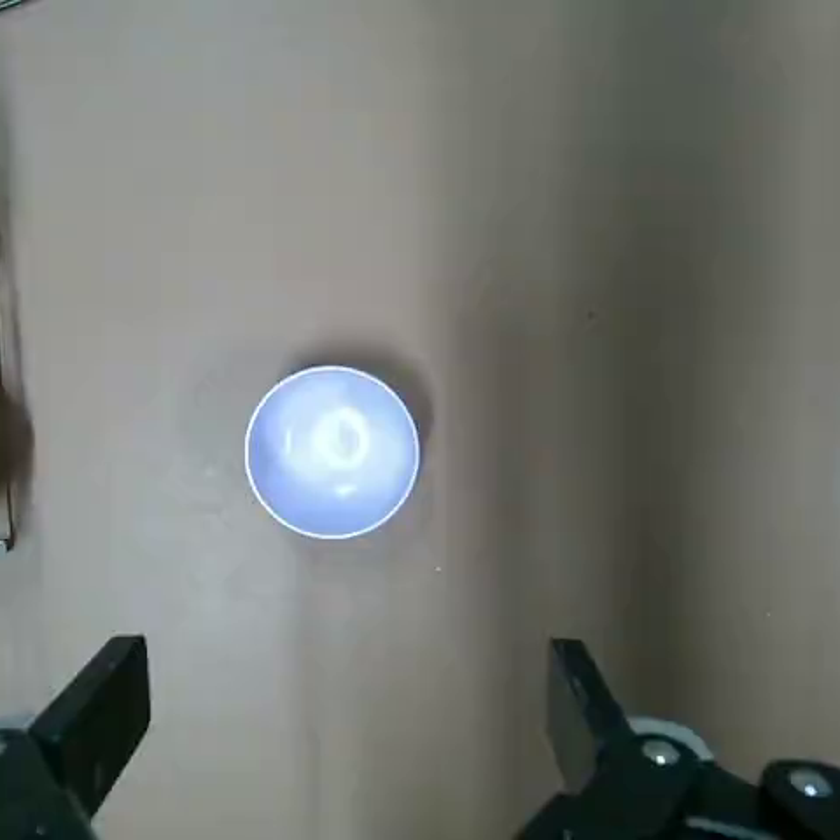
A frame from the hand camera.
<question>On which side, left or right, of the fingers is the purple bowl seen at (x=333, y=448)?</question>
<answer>Left</answer>
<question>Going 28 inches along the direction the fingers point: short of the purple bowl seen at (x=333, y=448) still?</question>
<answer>No</answer>
